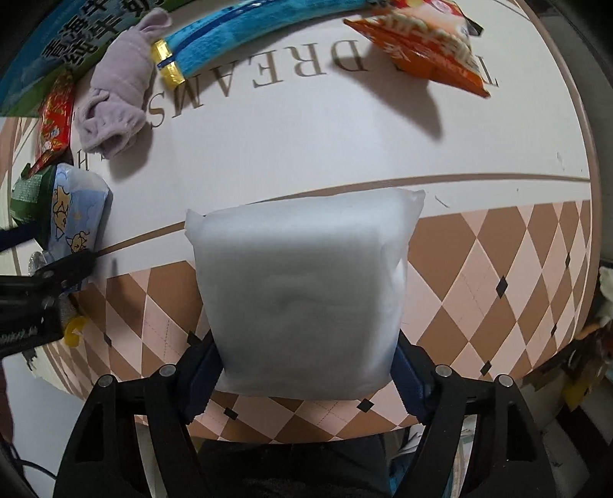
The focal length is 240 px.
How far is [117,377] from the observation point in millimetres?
323

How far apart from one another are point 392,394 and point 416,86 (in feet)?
1.37

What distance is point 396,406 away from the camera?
302 millimetres

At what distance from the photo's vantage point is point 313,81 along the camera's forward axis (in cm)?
20.2

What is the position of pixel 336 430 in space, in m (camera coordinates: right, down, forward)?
(0.053, 0.282, 0.318)

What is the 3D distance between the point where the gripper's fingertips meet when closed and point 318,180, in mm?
157

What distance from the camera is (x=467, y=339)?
269mm

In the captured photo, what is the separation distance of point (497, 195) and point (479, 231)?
0.199 ft

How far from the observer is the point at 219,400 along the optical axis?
31.4cm

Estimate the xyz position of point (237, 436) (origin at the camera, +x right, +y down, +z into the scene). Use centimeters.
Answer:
(-12.6, 32.5, 33.6)

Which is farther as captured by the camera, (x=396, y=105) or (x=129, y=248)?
(x=129, y=248)

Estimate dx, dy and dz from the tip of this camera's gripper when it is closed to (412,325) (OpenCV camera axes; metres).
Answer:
(0.133, 0.043, 0.136)

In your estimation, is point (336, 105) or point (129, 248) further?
point (129, 248)

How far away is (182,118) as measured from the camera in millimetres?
217

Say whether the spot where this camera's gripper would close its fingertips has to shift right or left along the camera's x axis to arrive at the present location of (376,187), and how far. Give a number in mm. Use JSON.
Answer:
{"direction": "right", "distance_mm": 74}

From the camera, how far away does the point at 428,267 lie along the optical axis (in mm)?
248

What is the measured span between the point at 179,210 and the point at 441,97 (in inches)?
13.55

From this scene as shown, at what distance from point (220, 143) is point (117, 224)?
190 mm

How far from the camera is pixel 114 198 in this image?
9.58 inches

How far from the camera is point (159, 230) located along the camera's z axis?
0.25m

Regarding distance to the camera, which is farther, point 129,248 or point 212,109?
point 129,248

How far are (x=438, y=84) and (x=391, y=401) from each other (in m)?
0.44

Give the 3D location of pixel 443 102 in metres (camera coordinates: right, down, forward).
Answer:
(0.165, -0.191, 0.197)

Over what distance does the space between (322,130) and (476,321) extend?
0.32 meters

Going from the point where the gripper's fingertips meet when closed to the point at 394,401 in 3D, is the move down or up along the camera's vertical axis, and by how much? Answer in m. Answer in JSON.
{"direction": "down", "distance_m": 0.179}
